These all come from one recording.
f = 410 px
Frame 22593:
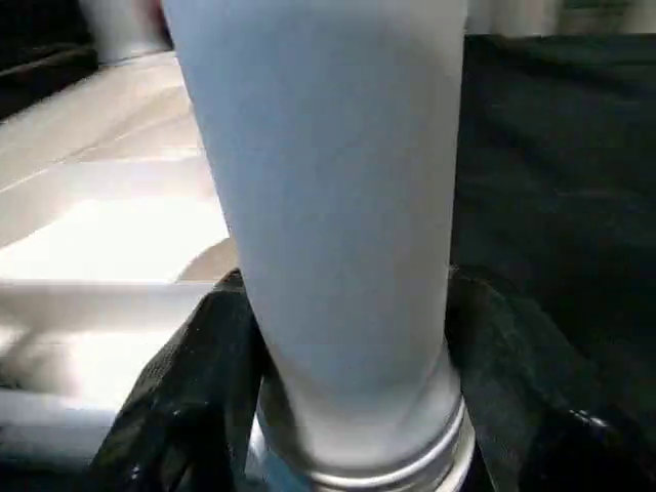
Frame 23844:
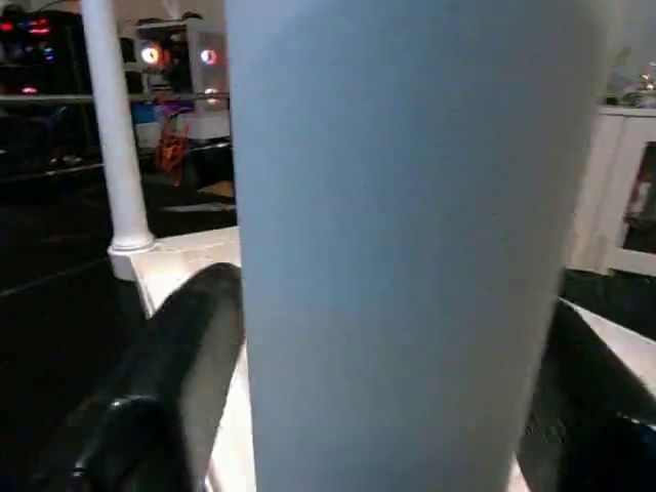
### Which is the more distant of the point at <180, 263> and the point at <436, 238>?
The point at <180, 263>

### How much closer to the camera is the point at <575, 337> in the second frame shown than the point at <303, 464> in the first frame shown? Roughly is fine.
1 inch

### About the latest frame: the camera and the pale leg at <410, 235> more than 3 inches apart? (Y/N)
N

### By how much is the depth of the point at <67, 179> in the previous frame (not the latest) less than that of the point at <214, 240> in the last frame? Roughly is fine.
5 inches

